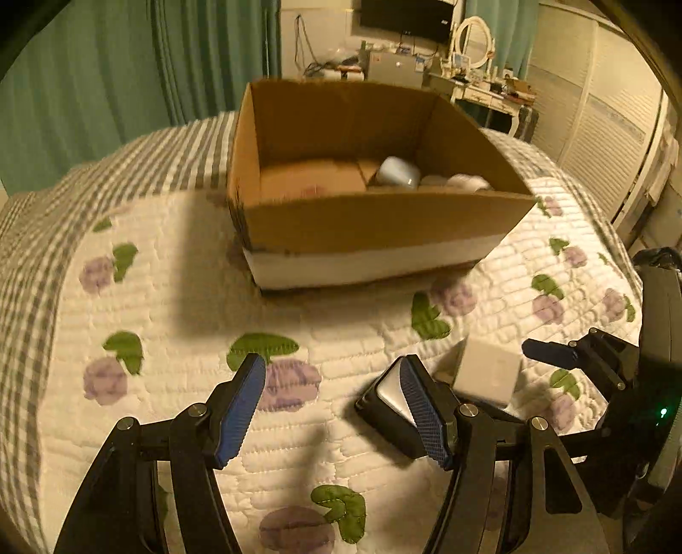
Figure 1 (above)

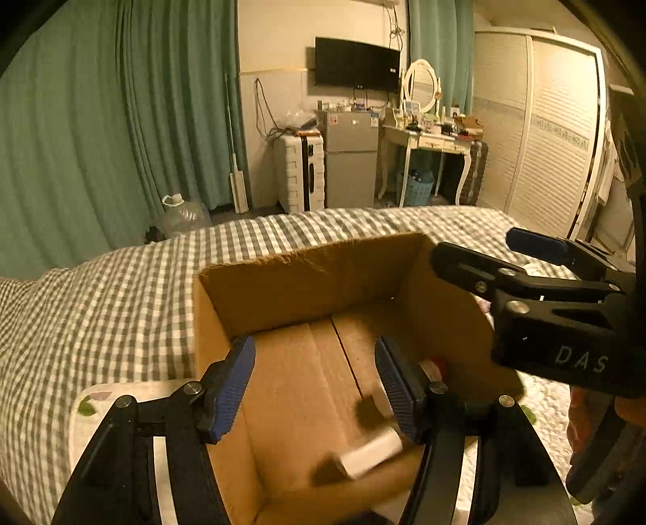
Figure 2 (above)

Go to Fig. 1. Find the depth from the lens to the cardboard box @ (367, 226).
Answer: 140 mm
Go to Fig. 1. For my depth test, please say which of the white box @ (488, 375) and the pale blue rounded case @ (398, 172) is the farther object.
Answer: the pale blue rounded case
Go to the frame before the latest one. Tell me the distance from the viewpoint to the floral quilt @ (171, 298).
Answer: 183 mm
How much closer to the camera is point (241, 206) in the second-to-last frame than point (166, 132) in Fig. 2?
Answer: 1340 mm
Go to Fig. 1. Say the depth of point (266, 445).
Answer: 144 mm
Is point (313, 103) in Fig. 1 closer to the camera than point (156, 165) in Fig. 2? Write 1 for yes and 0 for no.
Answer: 1
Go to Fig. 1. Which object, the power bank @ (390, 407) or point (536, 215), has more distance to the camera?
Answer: point (536, 215)
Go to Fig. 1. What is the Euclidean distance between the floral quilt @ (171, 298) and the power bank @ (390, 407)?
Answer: 180 mm
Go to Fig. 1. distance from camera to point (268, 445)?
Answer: 144 mm
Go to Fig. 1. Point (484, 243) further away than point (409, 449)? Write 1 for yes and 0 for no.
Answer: 1
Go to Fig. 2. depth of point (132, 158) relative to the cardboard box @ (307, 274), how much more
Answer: 1189 mm
